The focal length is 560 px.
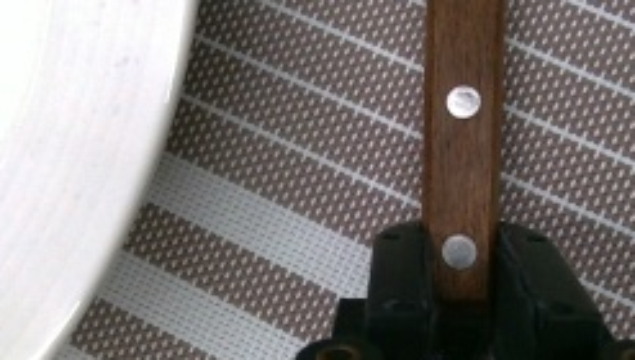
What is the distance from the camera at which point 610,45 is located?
0.359 ft

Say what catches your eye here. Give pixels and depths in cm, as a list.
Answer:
- wooden-handled fork (466,83): 8.4 cm

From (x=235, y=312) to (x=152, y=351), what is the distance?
2.0 centimetres

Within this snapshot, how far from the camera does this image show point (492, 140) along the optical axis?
83mm

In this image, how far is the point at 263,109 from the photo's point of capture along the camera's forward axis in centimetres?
12.4

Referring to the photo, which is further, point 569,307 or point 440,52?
point 440,52

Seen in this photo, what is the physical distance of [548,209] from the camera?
0.352 feet

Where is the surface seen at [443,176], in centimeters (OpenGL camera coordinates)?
(2.0, 0.1, -8.5)

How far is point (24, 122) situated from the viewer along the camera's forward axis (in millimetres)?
106

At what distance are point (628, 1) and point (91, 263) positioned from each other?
0.366 feet

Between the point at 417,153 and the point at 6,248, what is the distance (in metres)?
0.075

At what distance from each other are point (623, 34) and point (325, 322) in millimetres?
85

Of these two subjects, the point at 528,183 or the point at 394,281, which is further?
the point at 528,183

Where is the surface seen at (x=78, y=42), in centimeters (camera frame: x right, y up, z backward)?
(-3.9, 2.2, -10.2)

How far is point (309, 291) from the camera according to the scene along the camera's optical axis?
0.380ft

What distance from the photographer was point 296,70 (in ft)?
0.405

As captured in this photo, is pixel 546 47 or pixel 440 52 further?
pixel 546 47

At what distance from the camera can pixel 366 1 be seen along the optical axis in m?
0.122
